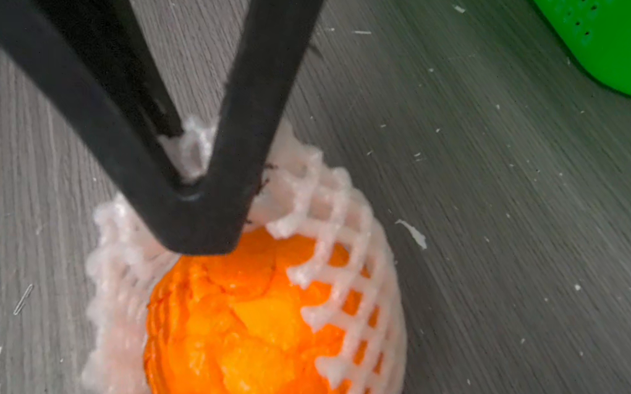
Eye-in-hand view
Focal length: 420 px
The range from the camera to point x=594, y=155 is 20 centimeters.
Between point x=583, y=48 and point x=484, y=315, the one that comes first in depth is point x=484, y=315.
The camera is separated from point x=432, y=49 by 23 centimeters.
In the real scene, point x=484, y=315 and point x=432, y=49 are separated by 13 centimeters, point to point.
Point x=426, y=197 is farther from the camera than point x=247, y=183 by 12 centimeters.
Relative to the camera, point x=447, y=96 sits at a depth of 22 centimeters.
